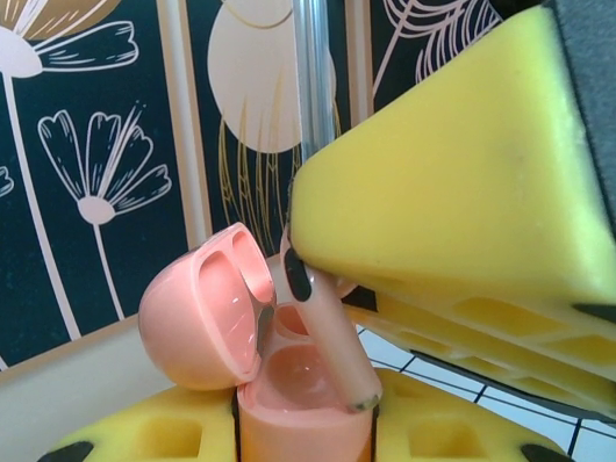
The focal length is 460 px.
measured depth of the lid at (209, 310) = 6.7 cm
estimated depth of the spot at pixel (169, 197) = 57.2 cm
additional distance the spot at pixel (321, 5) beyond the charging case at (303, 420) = 64.9 cm
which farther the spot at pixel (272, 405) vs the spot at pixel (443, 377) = the spot at pixel (443, 377)
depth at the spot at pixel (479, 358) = 8.2 cm
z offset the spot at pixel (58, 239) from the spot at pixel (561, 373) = 39.2 cm
